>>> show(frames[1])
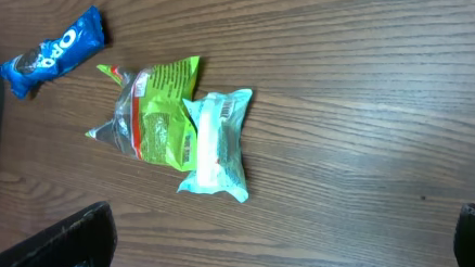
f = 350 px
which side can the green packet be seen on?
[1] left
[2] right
1
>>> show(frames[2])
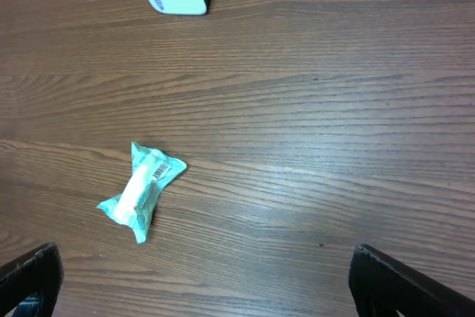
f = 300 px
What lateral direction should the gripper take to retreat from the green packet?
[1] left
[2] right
2
